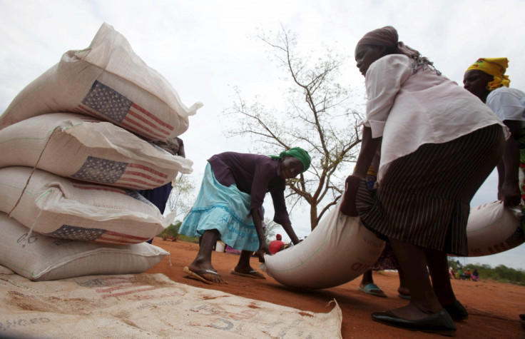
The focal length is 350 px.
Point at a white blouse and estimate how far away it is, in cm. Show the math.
Location: (418, 108)
Edges: (368, 100), (502, 123)
Size in pixels = √((502 − 368)² + (123 − 100)²) = 136 px
Real size ≈ 61.5 cm
Depth = focal length × real size / size in pixels = 350 × 61.5 / 136 = 158.3 cm
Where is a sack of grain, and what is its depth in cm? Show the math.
Location: (324, 254)
Edges: (271, 275), (376, 237)
Size in pixels = √((376 − 271)² + (275 − 237)²) = 112 px
Real size ≈ 60.9 cm
Depth = focal length × real size / size in pixels = 350 × 60.9 / 112 = 190.3 cm
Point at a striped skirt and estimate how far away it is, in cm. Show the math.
Location: (431, 192)
Edges: (376, 233), (503, 138)
Size in pixels = √((503 − 376)² + (233 − 138)²) = 159 px
Real size ≈ 69.1 cm
Depth = focal length × real size / size in pixels = 350 × 69.1 / 159 = 152.1 cm
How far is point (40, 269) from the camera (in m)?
1.474
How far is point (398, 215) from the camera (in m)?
1.548
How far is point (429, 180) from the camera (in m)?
1.508
